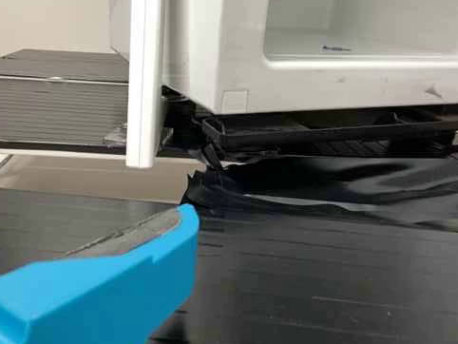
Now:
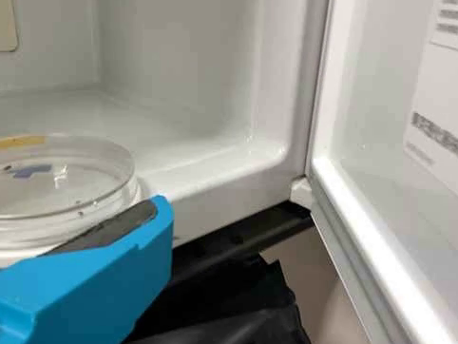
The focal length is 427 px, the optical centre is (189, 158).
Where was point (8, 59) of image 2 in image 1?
[273, 1]
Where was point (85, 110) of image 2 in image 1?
[330, 36]
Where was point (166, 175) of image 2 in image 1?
[420, 56]
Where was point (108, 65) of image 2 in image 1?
[339, 14]
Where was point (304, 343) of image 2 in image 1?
out of view
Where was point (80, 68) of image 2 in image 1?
[315, 16]
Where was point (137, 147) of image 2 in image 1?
[386, 49]
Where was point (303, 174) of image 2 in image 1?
out of view
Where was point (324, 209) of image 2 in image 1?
out of view
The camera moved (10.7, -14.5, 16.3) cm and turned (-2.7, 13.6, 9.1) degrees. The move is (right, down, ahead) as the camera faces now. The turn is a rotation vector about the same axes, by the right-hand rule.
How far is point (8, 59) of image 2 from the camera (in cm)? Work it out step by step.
Same point in image 1: (273, 1)
Lens distortion: small
Corrected for the turn = (273, 1) rotated by (2.7, -13.6, -9.1) degrees = (144, -24)
Parallax in x = 144 − 8 = 136 px
Pixels from centre = 144 − 189 = -45 px
Depth = (focal length × move right − pixels from centre × move ahead) ÷ parallax = (427 × 10.7 − (-45) × 16.3) ÷ 136 = (4568.9 − (-733.5)) ÷ 136 = 5302.4 ÷ 136 = 39.0 cm
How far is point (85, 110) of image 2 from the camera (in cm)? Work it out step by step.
Same point in image 1: (330, 36)
Lens distortion: small
Corrected for the turn = (330, 36) rotated by (2.7, -13.6, -9.1) degrees = (204, 7)
Parallax in x = 204 − 85 = 119 px
Pixels from centre = 204 − 189 = 15 px
Depth = (focal length × move right − pixels from centre × move ahead) ÷ parallax = (427 × 10.7 − 15 × 16.3) ÷ 119 = (4568.9 − 244.5) ÷ 119 = 4324.4 ÷ 119 = 36.3 cm
